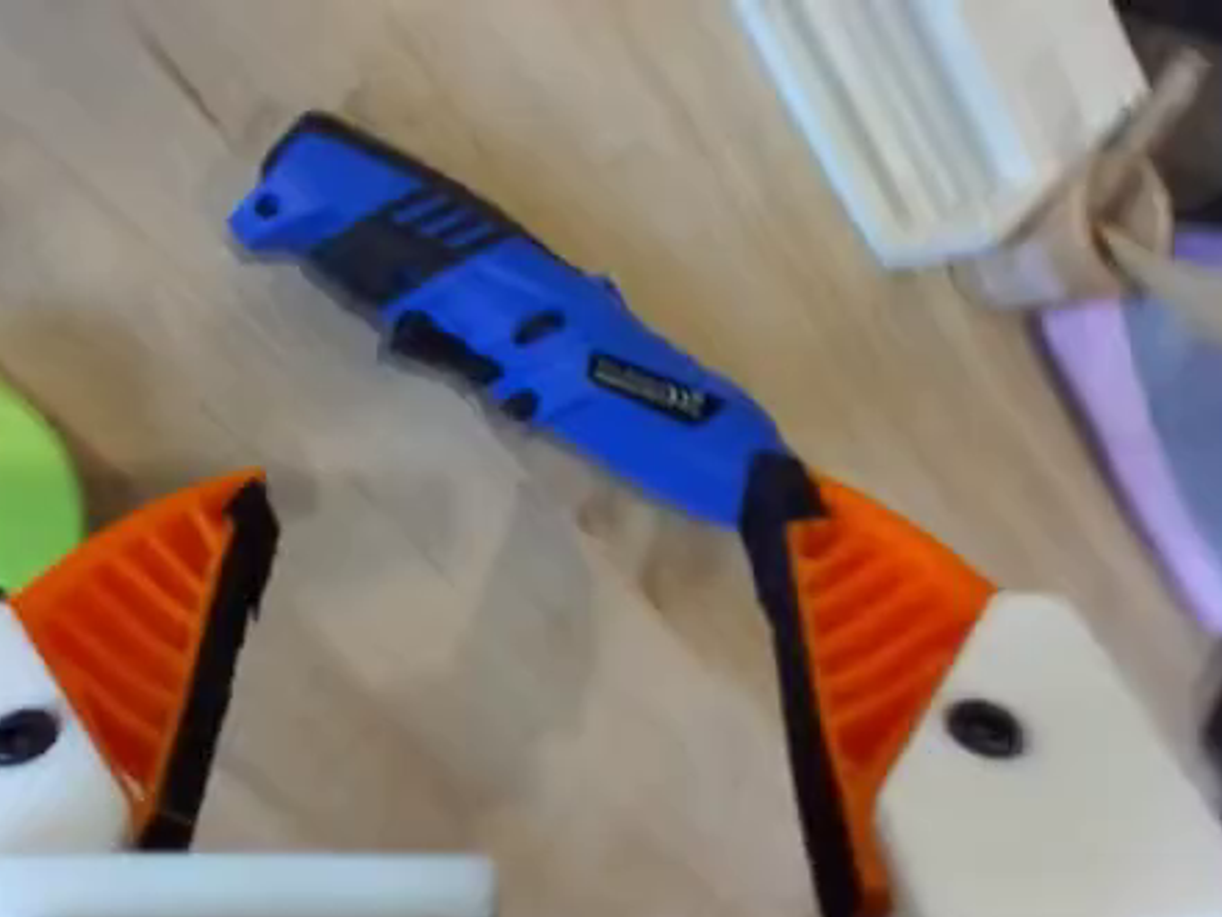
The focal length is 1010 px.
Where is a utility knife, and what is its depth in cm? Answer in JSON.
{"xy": [508, 319], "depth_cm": 30.0}
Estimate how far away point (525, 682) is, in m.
0.344
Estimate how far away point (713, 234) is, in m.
0.383
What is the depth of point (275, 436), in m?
0.309
